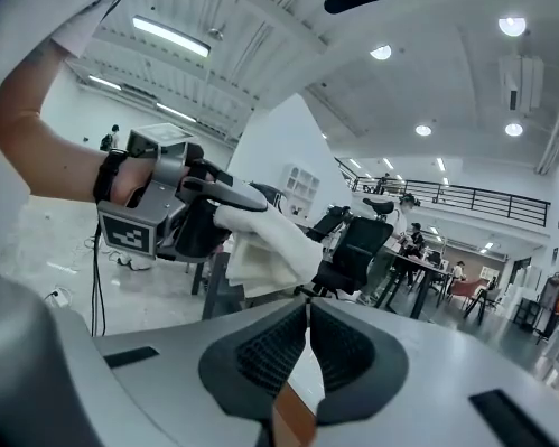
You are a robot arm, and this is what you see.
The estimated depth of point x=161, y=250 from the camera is 18 cm.
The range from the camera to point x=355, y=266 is 143 cm.
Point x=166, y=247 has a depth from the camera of 18 cm.
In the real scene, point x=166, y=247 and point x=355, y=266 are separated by 154 cm, point to point.
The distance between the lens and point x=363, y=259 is 139 cm.
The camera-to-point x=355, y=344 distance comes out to 6 cm.
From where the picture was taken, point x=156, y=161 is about 15 cm away.
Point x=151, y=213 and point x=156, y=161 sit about 5 cm from each other.
